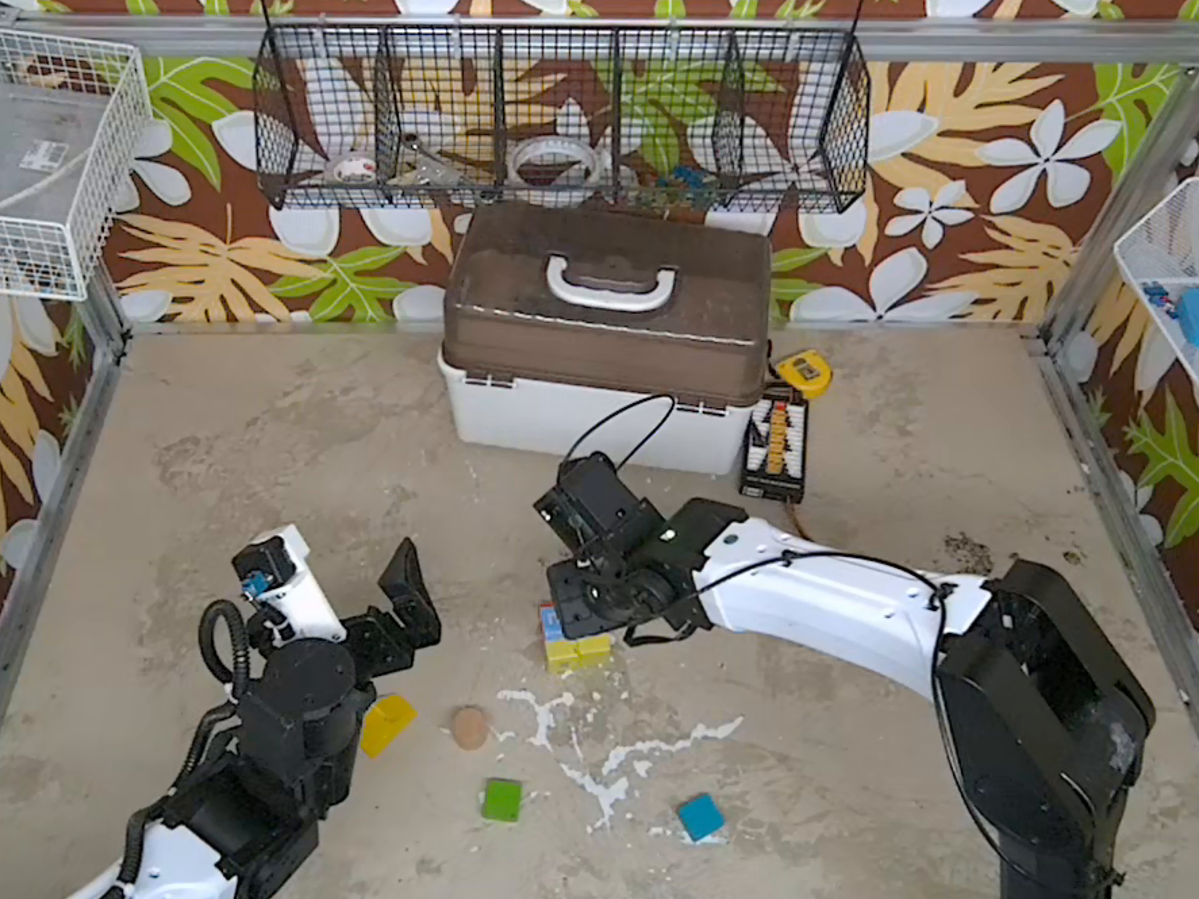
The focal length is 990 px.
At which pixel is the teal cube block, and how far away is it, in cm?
(702, 817), 86.3 cm
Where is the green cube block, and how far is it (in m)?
(502, 798), 0.871 m
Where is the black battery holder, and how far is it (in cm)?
(776, 440), 110.3 cm
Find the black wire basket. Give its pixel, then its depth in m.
(503, 100), 0.985 m
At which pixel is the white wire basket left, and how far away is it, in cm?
(10, 161), 87.3 cm
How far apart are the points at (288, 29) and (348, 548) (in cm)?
51.0
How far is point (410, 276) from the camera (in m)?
1.206
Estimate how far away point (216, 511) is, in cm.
106.5
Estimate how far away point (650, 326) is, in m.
0.936
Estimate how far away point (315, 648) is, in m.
0.631
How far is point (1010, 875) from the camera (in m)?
0.586
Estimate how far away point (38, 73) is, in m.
0.950
